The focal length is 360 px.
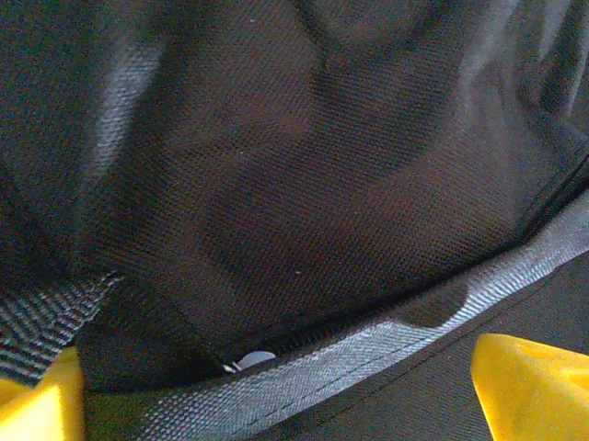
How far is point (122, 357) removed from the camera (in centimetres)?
8.3

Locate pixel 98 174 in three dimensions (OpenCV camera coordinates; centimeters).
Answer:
(-4.9, -1.1, 8.9)

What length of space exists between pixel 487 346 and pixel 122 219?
3.74 inches

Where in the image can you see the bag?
(294, 184)

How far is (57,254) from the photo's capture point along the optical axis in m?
0.09

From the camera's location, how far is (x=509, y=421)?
0.259ft

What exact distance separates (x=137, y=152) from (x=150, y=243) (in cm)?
2.4

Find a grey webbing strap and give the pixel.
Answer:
(386,344)

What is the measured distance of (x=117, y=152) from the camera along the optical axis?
9.0 centimetres

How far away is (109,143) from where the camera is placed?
9.0 cm

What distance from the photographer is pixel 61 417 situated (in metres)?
0.07

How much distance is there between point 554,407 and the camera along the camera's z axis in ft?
0.21

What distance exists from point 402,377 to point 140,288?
103 millimetres

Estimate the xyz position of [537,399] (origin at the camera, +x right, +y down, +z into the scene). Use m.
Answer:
(0.047, 0.035, 0.070)

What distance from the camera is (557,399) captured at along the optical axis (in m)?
0.06
